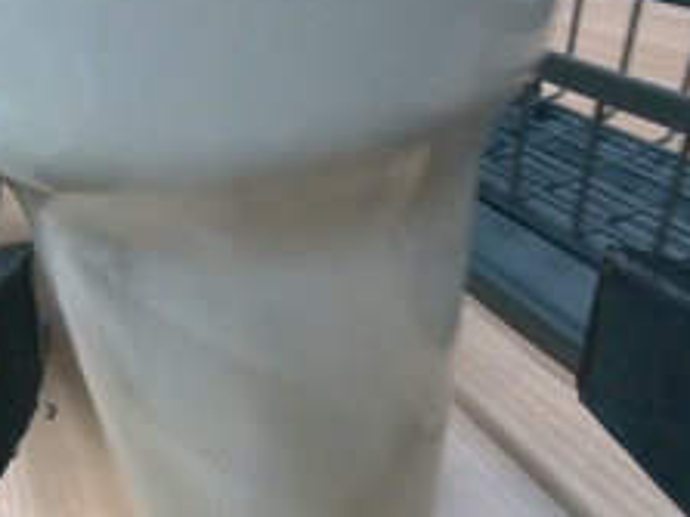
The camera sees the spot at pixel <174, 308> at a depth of 10 centimeters.
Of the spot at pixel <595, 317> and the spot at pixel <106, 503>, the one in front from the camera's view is the spot at pixel <595, 317>.
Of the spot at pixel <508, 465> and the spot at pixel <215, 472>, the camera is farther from the spot at pixel <508, 465>.
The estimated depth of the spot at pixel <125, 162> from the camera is 8 centimeters.
